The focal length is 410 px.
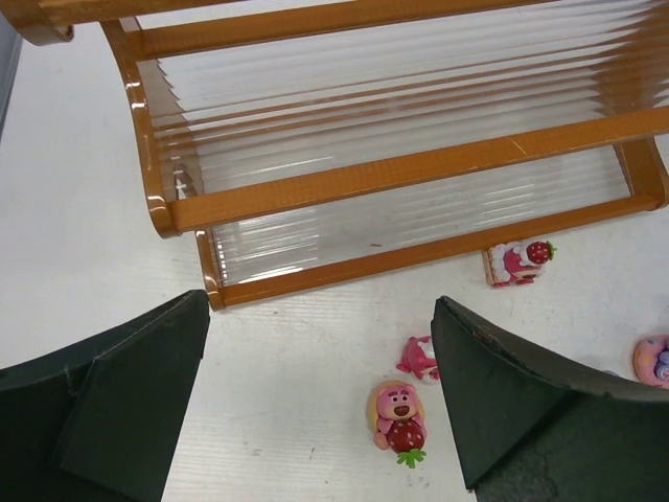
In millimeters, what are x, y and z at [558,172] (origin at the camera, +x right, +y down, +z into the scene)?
(257, -95, 463)

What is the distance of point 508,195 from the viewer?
0.45 metres

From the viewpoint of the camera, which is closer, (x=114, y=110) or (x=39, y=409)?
(x=39, y=409)

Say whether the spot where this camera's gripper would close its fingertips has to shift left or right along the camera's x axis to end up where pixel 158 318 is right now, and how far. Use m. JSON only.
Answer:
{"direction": "left", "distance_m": 0.043}

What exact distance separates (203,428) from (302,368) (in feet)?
0.35

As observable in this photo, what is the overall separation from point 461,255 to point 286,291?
0.616 feet

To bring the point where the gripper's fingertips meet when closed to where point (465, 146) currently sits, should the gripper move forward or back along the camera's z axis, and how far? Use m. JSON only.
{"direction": "forward", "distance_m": 0.140}

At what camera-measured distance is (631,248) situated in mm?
453

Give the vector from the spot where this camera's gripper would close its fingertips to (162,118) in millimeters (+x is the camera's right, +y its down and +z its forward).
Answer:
(-110, -110, 126)

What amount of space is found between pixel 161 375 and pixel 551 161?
18.98 inches

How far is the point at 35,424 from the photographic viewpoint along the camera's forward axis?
0.06m

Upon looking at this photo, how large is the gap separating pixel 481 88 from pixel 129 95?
0.38 m

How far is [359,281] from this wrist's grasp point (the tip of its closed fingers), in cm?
27.2

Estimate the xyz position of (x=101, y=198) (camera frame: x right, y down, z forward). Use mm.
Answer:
(-232, -58, 411)

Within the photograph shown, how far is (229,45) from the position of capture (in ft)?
0.94

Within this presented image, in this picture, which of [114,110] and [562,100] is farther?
[562,100]

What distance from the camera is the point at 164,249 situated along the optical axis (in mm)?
407

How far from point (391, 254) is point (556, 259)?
0.618 feet

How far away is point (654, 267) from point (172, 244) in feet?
1.71

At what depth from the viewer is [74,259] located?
1.307ft

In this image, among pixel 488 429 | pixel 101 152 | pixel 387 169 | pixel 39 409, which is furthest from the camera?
pixel 101 152

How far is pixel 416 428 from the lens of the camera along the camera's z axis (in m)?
0.35

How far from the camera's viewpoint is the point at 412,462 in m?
0.34

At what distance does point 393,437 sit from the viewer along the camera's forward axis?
1.149 ft

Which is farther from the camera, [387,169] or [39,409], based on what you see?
[387,169]

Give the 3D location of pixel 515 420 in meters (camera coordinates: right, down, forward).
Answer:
(0.037, 0.033, 0.081)

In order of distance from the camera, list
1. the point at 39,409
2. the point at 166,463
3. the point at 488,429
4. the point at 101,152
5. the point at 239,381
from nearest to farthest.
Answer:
the point at 39,409 < the point at 488,429 < the point at 166,463 < the point at 239,381 < the point at 101,152
